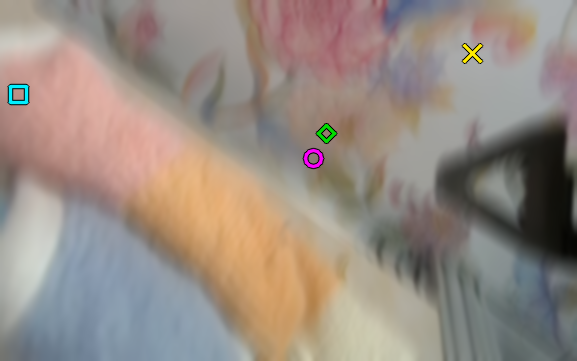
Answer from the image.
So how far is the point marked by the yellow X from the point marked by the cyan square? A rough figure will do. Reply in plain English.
In the real scene, the point marked by the yellow X and the point marked by the cyan square are separated by 49 cm, point to point.

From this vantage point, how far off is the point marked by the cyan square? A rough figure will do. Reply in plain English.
Seen from the camera, the point marked by the cyan square lies at a depth of 6 cm.

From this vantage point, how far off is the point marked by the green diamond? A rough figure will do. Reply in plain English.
Measured from the camera, the point marked by the green diamond is 56 cm away.

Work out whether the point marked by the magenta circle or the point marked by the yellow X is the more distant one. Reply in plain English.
In this photo, of the point marked by the magenta circle and the point marked by the yellow X, the more distant one is the point marked by the magenta circle.

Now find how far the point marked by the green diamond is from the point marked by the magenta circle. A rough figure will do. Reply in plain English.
Taking depth into account, the point marked by the magenta circle and the point marked by the green diamond are 4 cm apart.

